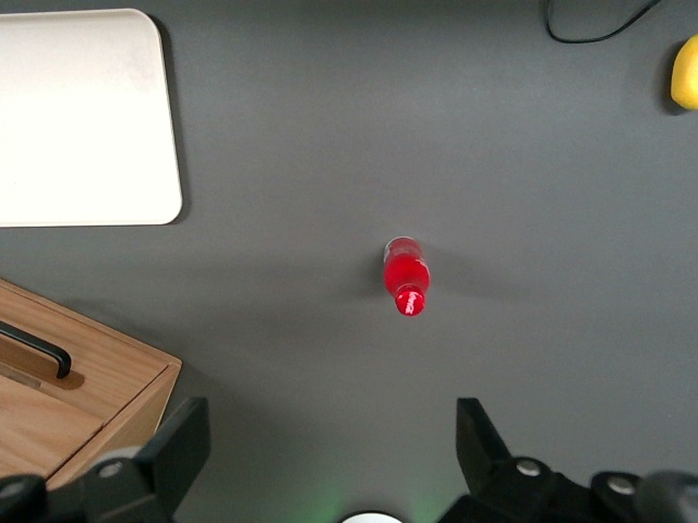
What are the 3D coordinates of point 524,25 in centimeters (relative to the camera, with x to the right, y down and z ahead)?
(20.6, -28.7, 50.4)

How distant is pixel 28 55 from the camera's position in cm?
54.4

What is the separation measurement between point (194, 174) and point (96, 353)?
28.5cm

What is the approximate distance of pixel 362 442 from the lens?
2.206 feet

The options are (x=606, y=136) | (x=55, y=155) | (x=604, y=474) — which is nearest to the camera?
(x=604, y=474)

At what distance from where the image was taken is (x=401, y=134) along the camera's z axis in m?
0.545

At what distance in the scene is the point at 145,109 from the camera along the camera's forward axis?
1.815 ft

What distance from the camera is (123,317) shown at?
638 mm

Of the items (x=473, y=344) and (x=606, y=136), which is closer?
(x=606, y=136)

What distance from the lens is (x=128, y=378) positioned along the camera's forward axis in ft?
1.859

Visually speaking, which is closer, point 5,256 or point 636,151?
point 636,151

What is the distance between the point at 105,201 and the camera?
589mm

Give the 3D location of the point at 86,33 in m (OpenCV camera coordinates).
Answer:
(-0.342, -0.294, 0.533)

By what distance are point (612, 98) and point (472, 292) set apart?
30.2 cm

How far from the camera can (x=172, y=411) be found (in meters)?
0.676

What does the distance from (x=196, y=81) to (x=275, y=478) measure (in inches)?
24.59

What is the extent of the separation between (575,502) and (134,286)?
65.1cm

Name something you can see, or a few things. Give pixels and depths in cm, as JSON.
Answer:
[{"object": "small red plastic bottle", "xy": [408, 280], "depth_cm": 43.2}]
